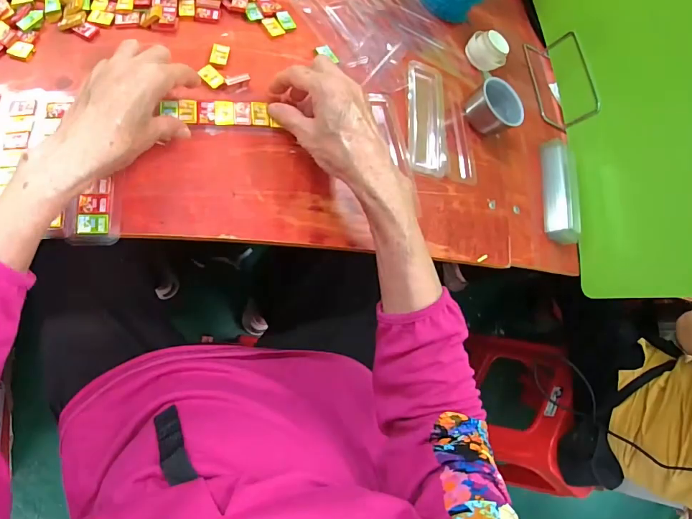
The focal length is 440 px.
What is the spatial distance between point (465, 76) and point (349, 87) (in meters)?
0.251

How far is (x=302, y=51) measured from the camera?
17.62 inches

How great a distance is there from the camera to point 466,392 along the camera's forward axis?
37.6 cm

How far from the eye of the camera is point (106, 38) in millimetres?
359

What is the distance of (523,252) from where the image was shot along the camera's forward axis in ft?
1.716

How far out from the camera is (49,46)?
1.087 feet

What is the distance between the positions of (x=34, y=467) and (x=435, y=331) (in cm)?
93.0

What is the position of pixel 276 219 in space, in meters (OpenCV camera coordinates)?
(-0.062, -0.036, 0.392)

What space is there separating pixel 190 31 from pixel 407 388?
40.4cm

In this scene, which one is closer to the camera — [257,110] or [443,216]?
[257,110]

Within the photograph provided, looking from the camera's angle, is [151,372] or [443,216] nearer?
[151,372]

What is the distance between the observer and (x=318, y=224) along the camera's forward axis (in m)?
0.409

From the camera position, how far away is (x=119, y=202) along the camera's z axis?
32.9cm

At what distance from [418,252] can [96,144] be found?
0.836 ft

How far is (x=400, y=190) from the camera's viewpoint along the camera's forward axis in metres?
0.349

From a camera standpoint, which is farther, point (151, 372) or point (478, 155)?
point (478, 155)

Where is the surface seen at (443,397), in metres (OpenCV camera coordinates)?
(0.089, 0.116, 0.369)

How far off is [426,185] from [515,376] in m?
0.935

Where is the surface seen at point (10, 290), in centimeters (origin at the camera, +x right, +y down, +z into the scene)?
(-20.7, 1.2, 21.7)

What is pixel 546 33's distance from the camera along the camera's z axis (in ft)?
2.014

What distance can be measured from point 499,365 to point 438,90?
0.951 m
